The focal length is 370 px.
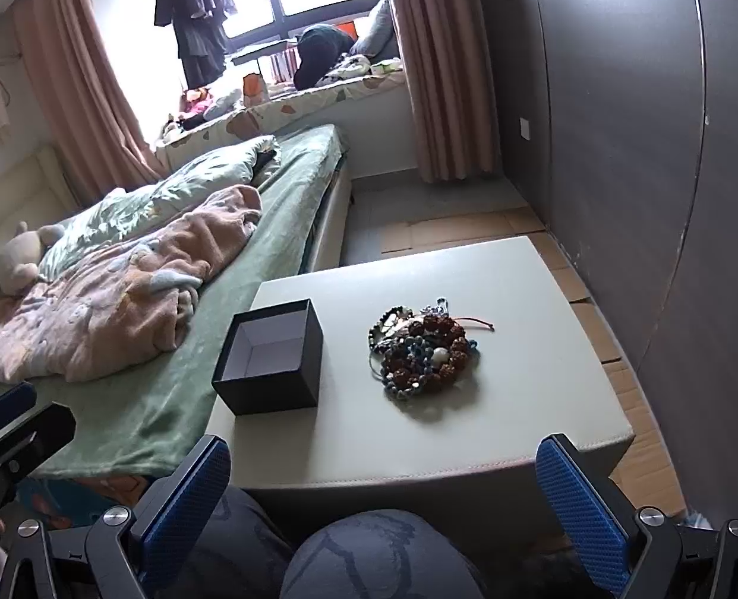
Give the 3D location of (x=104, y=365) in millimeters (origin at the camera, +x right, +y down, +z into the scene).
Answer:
(-438, 97, 482)

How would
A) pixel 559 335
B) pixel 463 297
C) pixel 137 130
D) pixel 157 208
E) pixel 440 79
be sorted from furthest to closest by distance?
pixel 137 130, pixel 440 79, pixel 157 208, pixel 463 297, pixel 559 335

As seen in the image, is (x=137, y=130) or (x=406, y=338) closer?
(x=406, y=338)

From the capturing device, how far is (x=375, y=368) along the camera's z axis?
0.397 meters

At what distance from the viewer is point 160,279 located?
0.552 metres

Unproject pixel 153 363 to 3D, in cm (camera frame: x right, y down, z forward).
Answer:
(-34.1, 9.3, 49.8)

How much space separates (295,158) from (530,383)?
116.0cm

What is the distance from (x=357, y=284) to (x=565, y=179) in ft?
3.062

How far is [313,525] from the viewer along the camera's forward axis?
0.324 meters

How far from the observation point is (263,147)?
1199mm

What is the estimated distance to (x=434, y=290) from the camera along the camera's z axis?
47.9cm

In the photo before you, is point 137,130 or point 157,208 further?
point 137,130

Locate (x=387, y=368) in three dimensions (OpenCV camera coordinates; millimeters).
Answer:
(20, 72, 381)

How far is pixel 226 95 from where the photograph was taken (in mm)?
2131

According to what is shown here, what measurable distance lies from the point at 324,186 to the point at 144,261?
71.6 cm

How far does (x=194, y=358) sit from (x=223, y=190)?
0.592m

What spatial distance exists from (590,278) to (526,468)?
0.934 metres

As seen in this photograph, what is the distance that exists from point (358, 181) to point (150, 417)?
69.73 inches

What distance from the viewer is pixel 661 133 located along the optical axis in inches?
19.28

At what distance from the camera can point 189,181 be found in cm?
102.6

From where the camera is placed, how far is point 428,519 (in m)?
0.313

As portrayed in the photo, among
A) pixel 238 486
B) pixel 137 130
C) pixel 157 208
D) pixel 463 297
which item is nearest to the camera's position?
pixel 238 486
